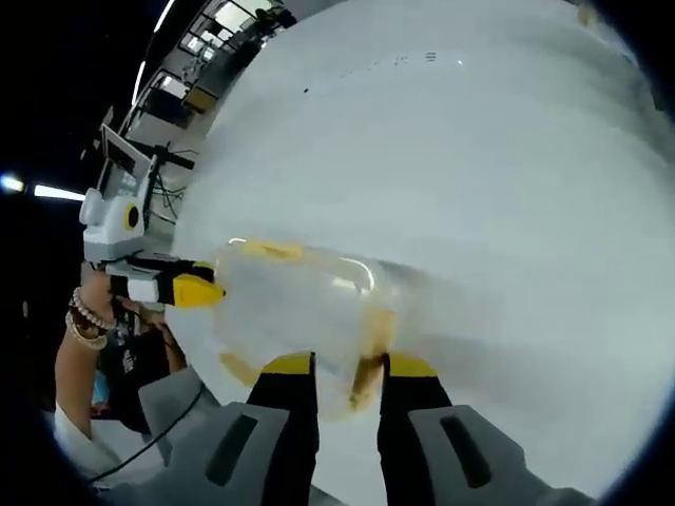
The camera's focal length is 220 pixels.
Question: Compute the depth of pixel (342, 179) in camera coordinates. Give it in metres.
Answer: 0.229 metres from the camera.

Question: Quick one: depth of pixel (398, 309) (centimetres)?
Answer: The depth is 17.8 centimetres.

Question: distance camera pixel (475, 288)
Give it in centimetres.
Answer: About 14.9 centimetres from the camera.

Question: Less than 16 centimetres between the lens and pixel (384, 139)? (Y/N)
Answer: N

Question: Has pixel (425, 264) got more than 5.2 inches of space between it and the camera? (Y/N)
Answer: Y

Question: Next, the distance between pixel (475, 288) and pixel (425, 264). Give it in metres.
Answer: Somewhere around 0.045 metres.

